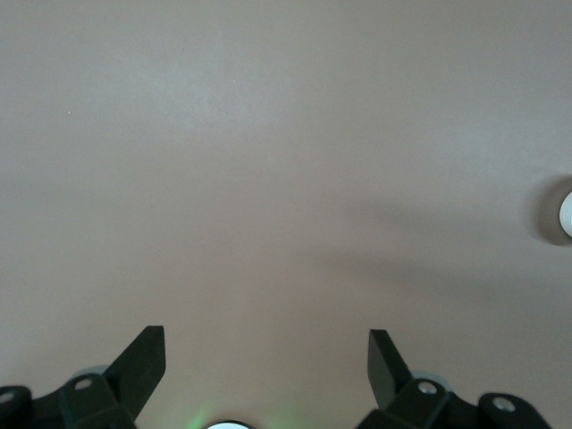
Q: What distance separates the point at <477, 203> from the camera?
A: roughly 58.1 cm
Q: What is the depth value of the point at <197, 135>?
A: roughly 58.0 cm
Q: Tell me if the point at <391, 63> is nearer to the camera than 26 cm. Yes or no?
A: no
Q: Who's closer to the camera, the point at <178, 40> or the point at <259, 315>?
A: the point at <178, 40>
